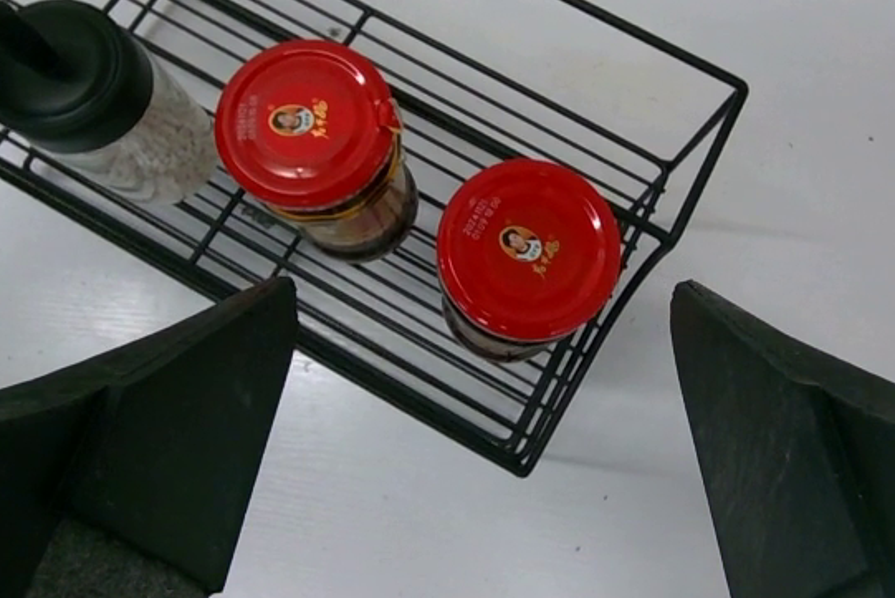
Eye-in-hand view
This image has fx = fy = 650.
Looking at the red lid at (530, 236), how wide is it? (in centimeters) 6.4 cm
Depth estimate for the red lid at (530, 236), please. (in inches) 9.1 in
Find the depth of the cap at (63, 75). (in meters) 0.260 m
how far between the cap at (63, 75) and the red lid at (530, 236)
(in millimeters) 201 mm
